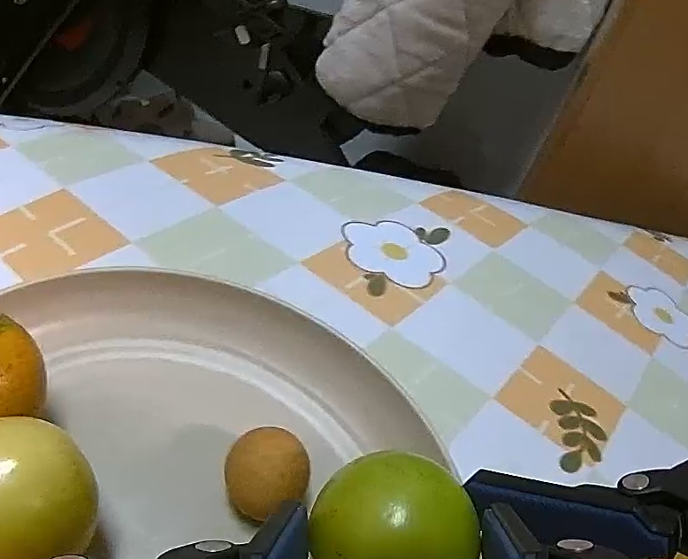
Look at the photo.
**The point at x=314, y=344 closer than the point at x=607, y=555?**
no

**How much distance lies between the point at x=391, y=101 and the point at x=314, y=344, point to point? Use inches.**
21.8 in

**What's the distance between the point at x=607, y=555 and the point at x=83, y=407? Use inches.**
6.9 in

**How much distance separates the camera from the point at x=426, y=525? Use inches.**
5.5 in

**Is the camera closer to the point at x=146, y=229 than to the point at x=83, y=407?**
no

**quick check: the point at x=391, y=101 or the point at x=670, y=424 closer to cam?**
the point at x=670, y=424

**What distance is there between the point at x=670, y=424 and the point at x=426, y=525? Use inches.**
8.8 in

